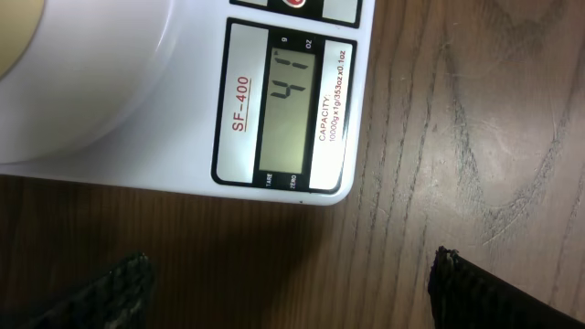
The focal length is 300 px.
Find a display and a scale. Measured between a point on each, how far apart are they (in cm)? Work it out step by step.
Display: at (291, 73), depth: about 12.7 cm
Scale: at (184, 96), depth: about 12.0 cm
Offset in the image plane: about 4.5 cm
Depth offset = 12.7 - 12.0 = 0.7 cm
Distance = sqrt(offset in the image plane^2 + depth offset^2) = sqrt(4.5^2 + 0.7^2) = 4.6 cm
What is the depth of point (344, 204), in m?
0.150
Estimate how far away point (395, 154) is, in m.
0.150
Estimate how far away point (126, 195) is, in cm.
14.4
